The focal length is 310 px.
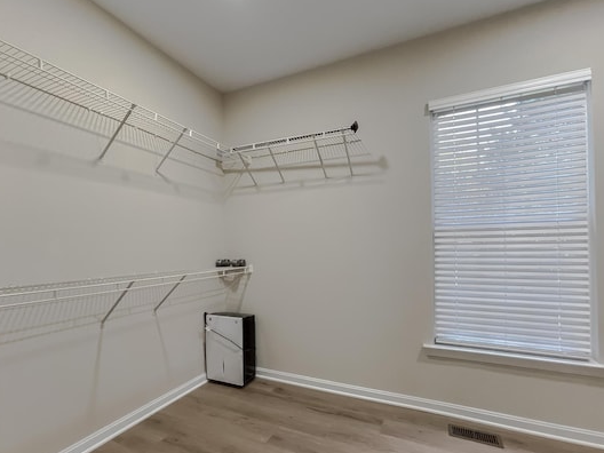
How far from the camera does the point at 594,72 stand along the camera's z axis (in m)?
1.82

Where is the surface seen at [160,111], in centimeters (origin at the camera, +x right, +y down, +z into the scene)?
(-104, -83, 227)

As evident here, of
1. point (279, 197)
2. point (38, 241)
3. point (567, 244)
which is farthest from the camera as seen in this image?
point (279, 197)

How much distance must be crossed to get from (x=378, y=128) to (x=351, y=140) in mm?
206

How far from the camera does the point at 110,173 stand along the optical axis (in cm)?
189

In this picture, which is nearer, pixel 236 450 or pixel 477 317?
pixel 236 450

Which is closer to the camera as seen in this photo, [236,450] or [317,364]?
[236,450]

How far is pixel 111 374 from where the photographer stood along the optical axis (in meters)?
1.83

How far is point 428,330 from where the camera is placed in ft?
6.93

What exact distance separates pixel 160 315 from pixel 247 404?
91cm

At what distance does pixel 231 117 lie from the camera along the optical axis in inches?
115

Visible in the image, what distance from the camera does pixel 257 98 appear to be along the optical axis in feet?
9.14

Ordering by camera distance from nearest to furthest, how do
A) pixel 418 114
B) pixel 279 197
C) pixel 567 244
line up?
pixel 567 244, pixel 418 114, pixel 279 197

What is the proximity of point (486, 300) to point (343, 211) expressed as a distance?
3.75 feet

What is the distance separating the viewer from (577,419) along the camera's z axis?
176 cm

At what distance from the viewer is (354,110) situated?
95.0 inches

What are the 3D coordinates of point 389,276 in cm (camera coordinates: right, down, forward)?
(64, 37, 224)

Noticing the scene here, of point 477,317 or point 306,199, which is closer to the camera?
point 477,317

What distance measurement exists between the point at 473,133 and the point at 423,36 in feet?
2.55

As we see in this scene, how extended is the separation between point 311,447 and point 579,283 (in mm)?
1832

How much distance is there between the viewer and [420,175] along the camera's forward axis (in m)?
2.18

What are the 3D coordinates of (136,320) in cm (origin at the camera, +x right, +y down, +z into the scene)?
(-111, 64, 201)

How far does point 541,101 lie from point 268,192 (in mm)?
1971
